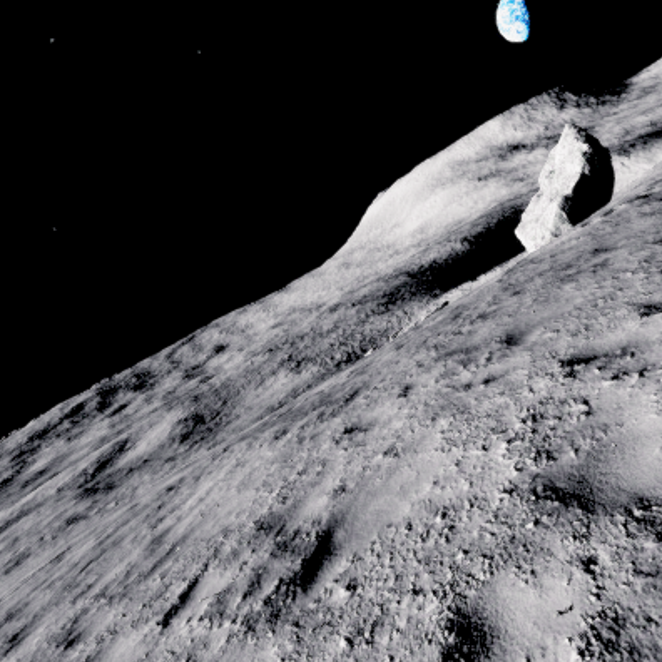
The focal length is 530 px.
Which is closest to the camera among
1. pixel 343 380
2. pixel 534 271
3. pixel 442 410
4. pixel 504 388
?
pixel 504 388

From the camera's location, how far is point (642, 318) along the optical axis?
5.16 meters

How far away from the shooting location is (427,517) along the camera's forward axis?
432 centimetres

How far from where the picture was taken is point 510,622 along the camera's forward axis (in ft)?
8.91

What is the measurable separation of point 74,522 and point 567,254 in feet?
226

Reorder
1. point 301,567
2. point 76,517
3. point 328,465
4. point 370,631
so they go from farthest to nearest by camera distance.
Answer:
point 76,517, point 328,465, point 301,567, point 370,631

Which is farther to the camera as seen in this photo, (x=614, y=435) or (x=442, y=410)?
(x=442, y=410)

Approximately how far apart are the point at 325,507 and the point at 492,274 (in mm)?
69254

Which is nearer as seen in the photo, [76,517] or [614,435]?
[614,435]

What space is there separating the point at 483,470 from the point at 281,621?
191 centimetres

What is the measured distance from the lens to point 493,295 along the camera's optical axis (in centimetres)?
1290

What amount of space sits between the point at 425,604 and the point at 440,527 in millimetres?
779

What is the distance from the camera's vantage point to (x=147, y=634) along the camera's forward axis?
5851 millimetres

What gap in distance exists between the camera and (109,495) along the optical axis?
72.2m

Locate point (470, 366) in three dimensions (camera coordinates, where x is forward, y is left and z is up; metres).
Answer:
(7.45, -2.01, -0.50)

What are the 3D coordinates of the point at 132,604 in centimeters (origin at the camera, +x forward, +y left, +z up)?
(712, 227, -322)

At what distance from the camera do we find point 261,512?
24.2 ft

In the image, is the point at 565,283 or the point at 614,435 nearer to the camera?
the point at 614,435

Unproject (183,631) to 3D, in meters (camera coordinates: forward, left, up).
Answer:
(5.37, 1.28, -2.70)

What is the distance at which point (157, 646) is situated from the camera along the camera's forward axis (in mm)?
5405

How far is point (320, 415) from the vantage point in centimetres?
1111

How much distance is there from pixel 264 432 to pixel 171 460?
206 ft

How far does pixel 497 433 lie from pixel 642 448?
1699mm
